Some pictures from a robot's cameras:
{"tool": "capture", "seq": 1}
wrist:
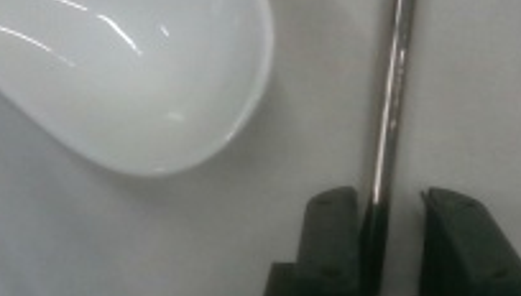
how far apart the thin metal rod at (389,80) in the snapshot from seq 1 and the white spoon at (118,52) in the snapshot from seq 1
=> They're about 2 in apart.
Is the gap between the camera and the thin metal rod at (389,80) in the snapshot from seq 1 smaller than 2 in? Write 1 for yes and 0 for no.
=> 0
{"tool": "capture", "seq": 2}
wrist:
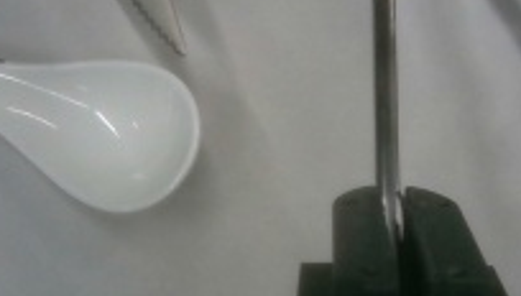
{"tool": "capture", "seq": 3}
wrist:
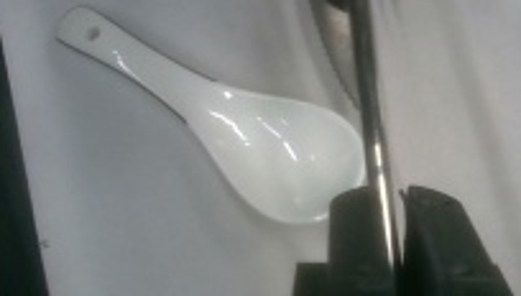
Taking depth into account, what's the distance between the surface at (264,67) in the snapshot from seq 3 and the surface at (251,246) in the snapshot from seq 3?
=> They're about 3 in apart.
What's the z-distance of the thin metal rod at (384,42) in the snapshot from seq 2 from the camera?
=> It's 7 in away.
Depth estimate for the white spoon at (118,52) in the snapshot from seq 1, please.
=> About 4 in from the camera.
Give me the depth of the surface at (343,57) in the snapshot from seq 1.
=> 4 in, roughly.
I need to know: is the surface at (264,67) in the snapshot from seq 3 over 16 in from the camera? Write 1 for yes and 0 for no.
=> 0
